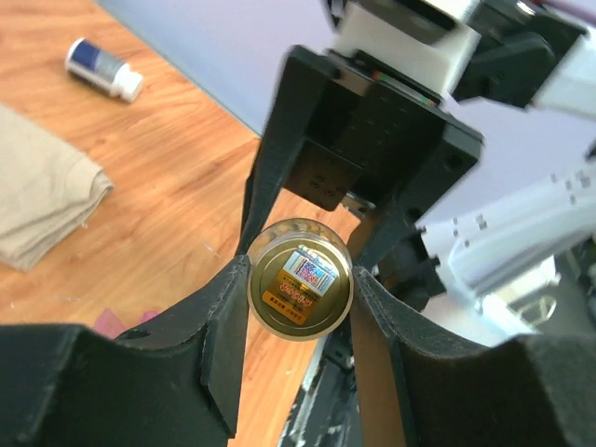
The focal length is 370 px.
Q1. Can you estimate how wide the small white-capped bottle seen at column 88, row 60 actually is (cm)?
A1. about 4.7 centimeters

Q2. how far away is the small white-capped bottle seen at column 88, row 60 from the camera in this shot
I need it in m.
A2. about 0.475 meters

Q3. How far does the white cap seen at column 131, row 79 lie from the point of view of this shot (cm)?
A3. about 50.4 centimeters

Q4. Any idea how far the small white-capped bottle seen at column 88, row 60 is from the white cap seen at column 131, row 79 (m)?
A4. about 0.055 meters

